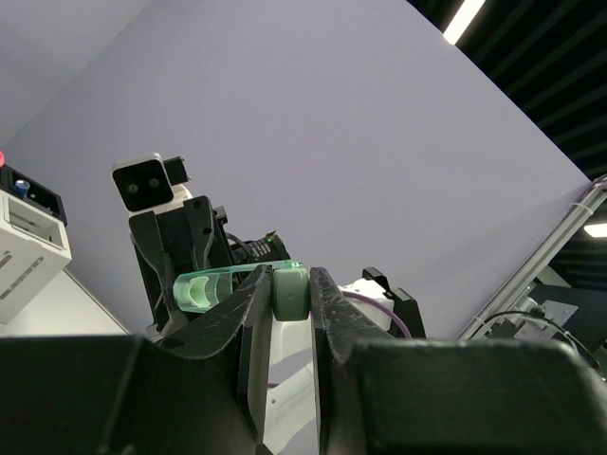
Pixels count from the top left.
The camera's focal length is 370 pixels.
1. Distance from camera to pixel (167, 100) minus distance to pixel (140, 255): what is it?
21.2 inches
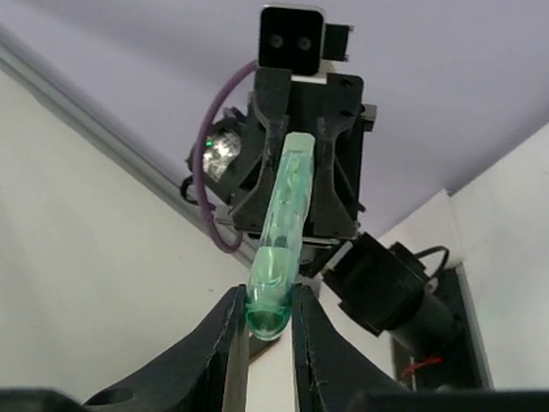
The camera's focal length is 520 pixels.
2. Distance from camera to pixel (7, 194) minus distance to pixel (493, 256): what is it?
15.0 inches
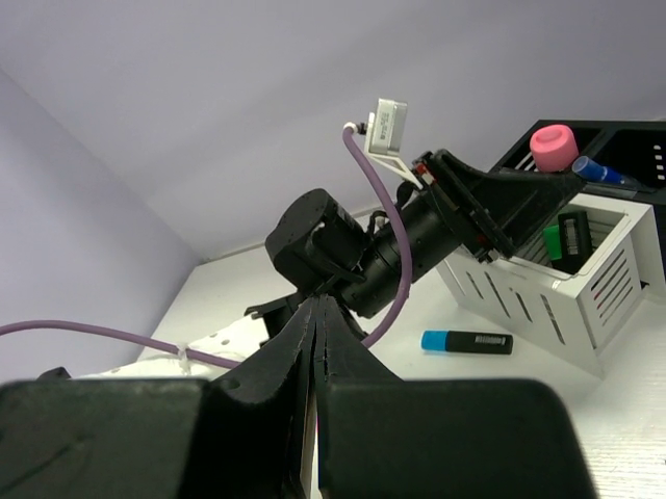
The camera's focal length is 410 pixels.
3. Distance from camera to pixel (275, 283) minus distance to pixel (534, 390): what is it?
30.7 inches
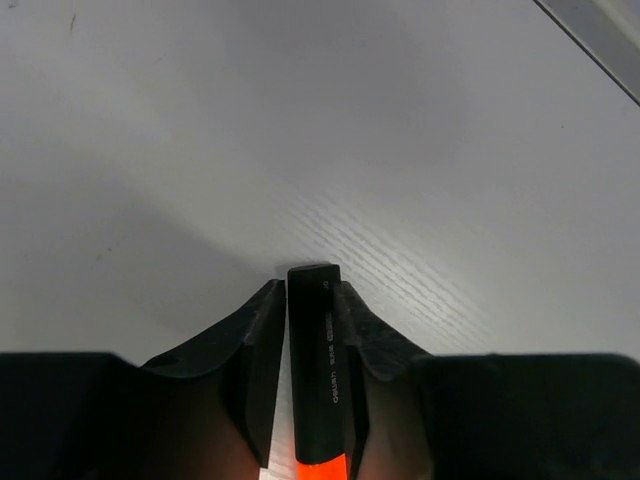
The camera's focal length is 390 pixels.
4. Distance from camera to pixel (444, 348) minus distance to pixel (155, 28): what is it?
1.3 inches
